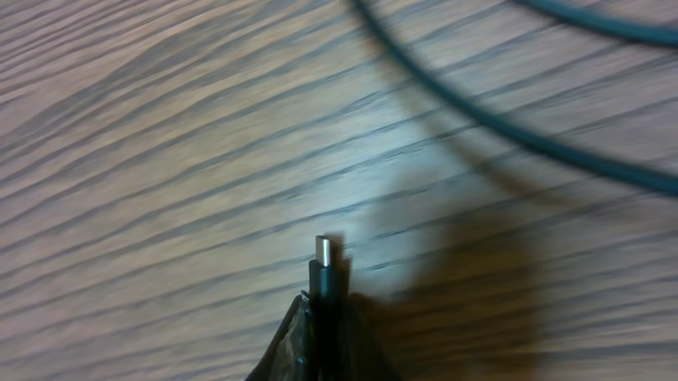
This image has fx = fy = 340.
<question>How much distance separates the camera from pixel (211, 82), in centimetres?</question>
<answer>11.6</answer>
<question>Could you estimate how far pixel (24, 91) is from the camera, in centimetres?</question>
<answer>13.6</answer>
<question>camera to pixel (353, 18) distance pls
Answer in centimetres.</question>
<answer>10.7</answer>
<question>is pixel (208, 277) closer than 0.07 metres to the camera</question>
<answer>Nope.</answer>
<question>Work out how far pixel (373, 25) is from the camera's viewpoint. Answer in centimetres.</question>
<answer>10.5</answer>
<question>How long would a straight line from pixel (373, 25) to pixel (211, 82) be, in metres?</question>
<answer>0.057</answer>
